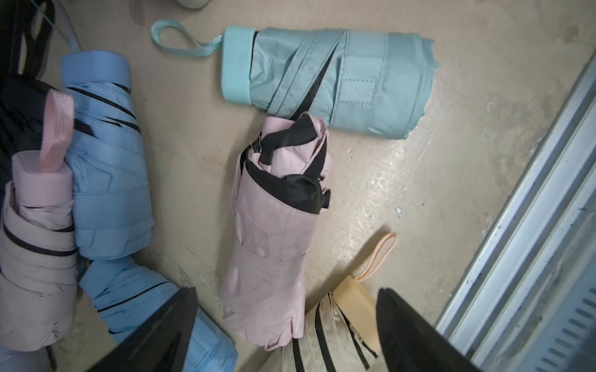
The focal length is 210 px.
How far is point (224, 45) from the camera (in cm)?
15.8
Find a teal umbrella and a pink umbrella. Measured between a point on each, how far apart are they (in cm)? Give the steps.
Teal umbrella: at (339, 81), depth ≈ 14.9 cm
Pink umbrella: at (273, 231), depth ≈ 14.0 cm
Gap across the image ≈ 10.9 cm
Depth gap = 14.9 - 14.0 = 0.9 cm
Total distance = √(gap across the image² + depth gap²) = √(10.9² + 0.9²) = 10.9 cm
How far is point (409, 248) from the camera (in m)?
0.200
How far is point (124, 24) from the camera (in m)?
0.185
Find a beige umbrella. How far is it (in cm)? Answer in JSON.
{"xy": [332, 329], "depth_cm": 17.9}
